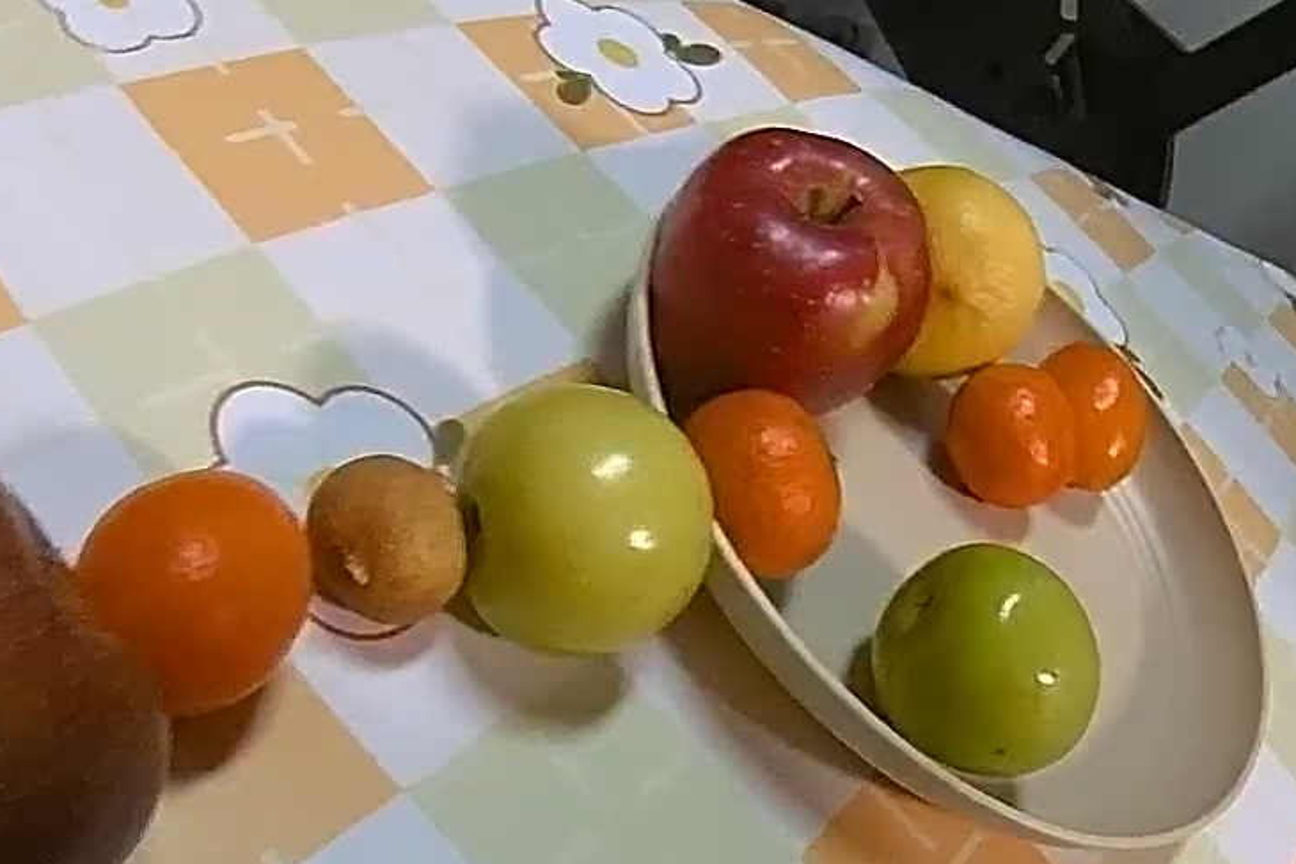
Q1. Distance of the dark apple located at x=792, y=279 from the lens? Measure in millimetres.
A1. 255 mm.

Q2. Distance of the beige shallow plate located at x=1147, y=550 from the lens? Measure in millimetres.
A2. 365 mm.

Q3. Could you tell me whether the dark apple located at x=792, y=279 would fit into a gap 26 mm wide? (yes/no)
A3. No.

